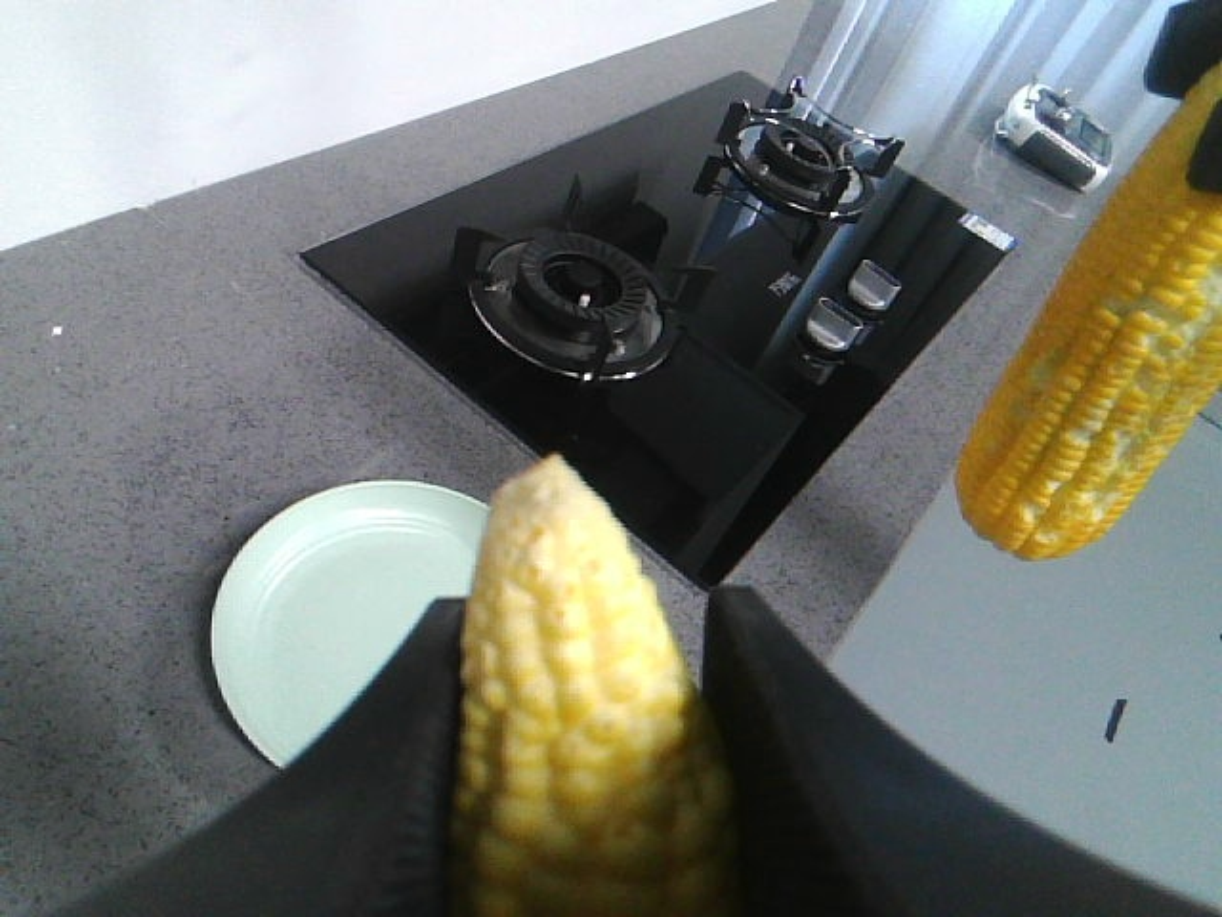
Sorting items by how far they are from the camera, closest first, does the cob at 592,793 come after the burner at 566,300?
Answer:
no
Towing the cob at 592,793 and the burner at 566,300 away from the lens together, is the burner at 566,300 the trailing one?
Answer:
no
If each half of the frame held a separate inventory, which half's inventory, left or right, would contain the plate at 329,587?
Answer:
left
